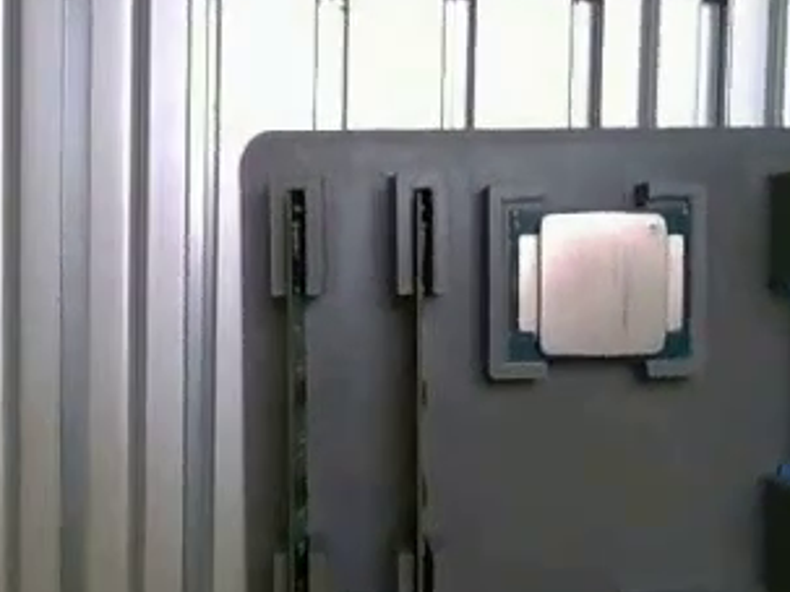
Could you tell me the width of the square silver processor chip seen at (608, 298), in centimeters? Around 4.5 cm across.
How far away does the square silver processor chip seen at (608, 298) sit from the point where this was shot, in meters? Its depth is about 0.300 m.
